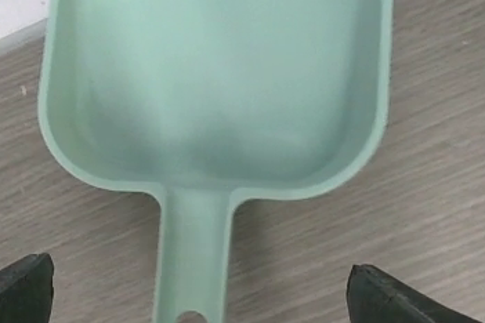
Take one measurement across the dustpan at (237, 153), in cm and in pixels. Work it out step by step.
Real span ≈ 12.6 cm
Edges: (48, 146), (368, 159)
Span in pixels = √((368 - 48)² + (159 - 146)²) = 320 px
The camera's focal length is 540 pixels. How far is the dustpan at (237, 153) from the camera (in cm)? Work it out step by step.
Distance = focal length × real span / span in pixels = 540 × 12.6 / 320 = 21.3 cm
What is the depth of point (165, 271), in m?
0.211
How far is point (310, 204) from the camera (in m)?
0.230
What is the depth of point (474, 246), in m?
0.220
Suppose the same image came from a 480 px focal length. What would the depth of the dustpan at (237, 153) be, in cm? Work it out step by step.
Distance = focal length × real span / span in pixels = 480 × 12.6 / 320 = 18.9 cm
